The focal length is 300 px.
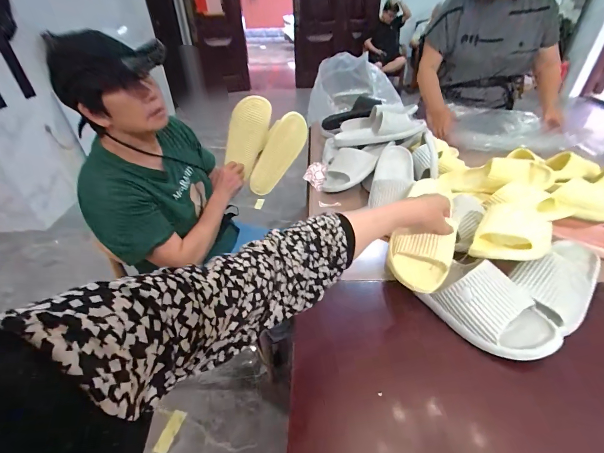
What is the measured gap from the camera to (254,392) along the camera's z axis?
3.815 feet

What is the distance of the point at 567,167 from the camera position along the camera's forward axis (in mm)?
758

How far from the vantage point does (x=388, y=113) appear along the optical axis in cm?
93.4

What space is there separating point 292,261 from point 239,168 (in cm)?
60.0

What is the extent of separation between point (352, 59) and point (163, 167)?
1575mm

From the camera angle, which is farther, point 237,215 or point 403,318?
point 237,215

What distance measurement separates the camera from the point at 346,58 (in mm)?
1889

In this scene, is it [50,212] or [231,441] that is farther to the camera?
[50,212]

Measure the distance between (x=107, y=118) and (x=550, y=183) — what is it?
1000mm

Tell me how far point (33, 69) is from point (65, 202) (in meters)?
0.845

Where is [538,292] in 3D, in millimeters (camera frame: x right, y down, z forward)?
(386, 108, 490)

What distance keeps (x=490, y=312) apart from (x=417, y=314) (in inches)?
5.08

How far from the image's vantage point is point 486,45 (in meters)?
1.222

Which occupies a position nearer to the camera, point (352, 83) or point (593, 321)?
point (593, 321)

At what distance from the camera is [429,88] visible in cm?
140.6

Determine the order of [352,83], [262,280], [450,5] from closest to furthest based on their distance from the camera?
[262,280] → [450,5] → [352,83]

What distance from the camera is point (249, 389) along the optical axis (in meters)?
1.172

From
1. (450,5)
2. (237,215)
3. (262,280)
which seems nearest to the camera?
(262,280)

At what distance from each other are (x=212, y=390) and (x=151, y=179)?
0.872 meters

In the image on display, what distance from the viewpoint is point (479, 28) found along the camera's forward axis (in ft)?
3.915

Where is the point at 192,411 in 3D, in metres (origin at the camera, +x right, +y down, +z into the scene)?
(-0.411, 0.692, 1.123)

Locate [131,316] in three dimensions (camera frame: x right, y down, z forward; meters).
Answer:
(-0.115, 0.061, 0.203)

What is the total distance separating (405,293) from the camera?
57.5cm
